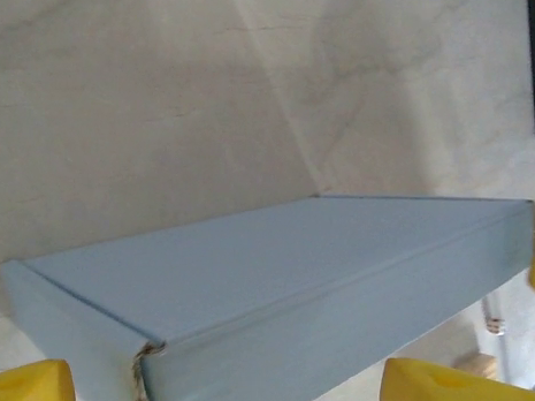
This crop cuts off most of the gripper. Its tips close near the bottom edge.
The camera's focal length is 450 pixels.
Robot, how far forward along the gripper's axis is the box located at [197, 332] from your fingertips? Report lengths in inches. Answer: 0.3 inches
